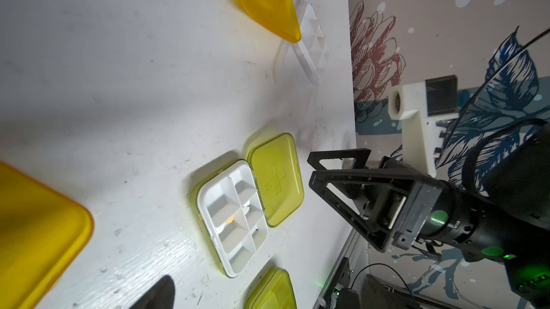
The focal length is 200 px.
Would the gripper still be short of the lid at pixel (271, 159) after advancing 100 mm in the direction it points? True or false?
True.

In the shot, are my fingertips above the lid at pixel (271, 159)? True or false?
False.

